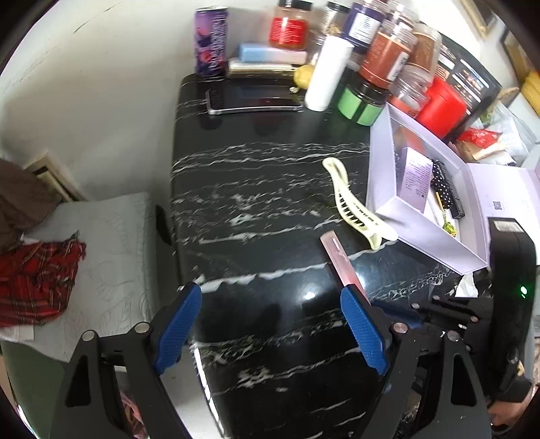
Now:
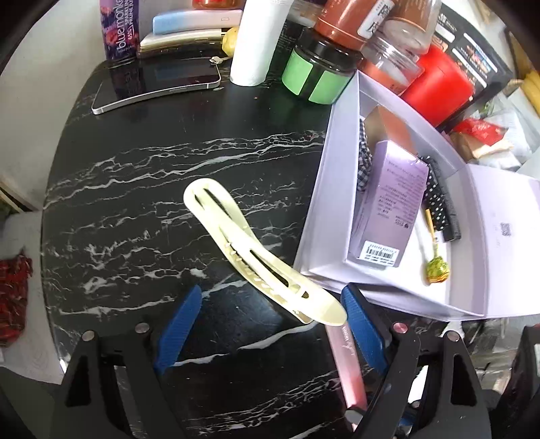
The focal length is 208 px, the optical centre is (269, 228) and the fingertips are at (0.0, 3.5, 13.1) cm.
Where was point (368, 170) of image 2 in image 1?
[398, 164]
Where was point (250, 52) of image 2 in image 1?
[322, 89]
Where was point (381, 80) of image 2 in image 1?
[402, 108]
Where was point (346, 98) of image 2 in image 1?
[380, 121]
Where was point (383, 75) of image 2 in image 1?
[403, 104]
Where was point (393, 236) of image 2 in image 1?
[415, 201]
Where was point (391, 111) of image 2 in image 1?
[410, 129]
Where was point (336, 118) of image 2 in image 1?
[376, 135]
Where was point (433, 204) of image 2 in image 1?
[440, 190]
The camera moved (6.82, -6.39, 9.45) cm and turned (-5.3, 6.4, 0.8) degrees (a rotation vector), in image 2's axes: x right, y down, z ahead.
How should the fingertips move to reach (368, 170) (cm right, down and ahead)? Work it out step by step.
Same point in image 1: (398, 164)
Lens distortion: too large to triangulate
Depth by eye ≈ 14.3 cm
Right of the camera ≈ 7.6 cm
Down from the camera ≈ -4.5 cm
Offset = (right, down, depth) - fingertips = (7.6, -4.5, 14.3) - (0.0, 3.5, 13.1) = (7.6, -8.0, 1.2) cm
Is that point where the fingertips would close? no
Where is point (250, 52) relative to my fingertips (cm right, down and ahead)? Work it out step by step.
Same point in image 1: (322, 89)
Lens distortion: too large to triangulate
Depth by eye ≈ 14.6 cm
Right of the camera ≈ -1.8 cm
Down from the camera ≈ -16.9 cm
Offset = (right, down, depth) - fingertips = (-1.8, -16.9, 14.6) - (0.0, 3.5, 13.1) = (-1.8, -20.4, 1.5) cm
Is that point where the fingertips would close? no
